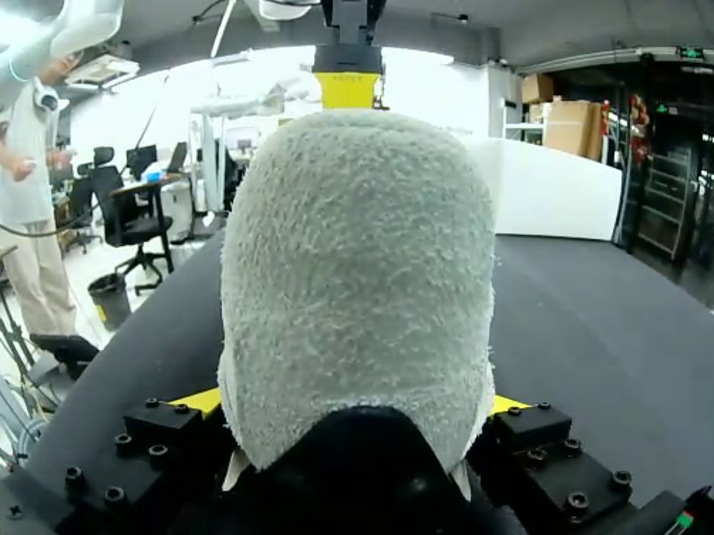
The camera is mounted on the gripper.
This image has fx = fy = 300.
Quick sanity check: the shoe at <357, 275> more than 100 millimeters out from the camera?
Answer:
no
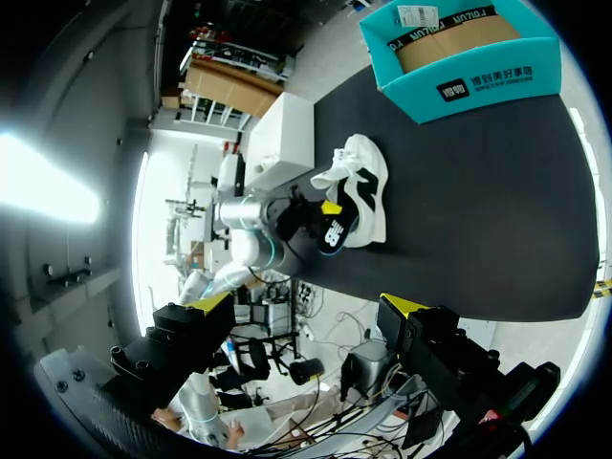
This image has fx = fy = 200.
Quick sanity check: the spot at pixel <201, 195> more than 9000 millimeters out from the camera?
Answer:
no
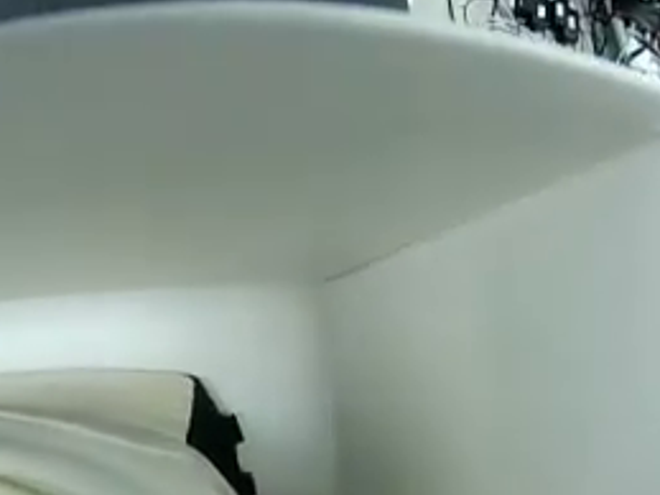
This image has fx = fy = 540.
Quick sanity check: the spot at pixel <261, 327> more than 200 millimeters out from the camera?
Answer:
no
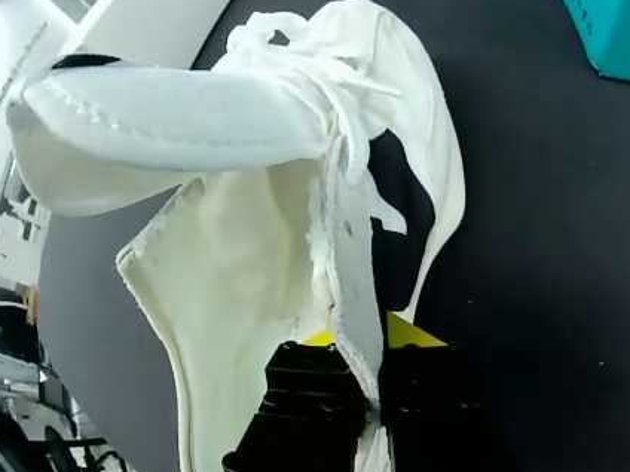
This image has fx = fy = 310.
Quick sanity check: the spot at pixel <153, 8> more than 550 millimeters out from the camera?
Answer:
no
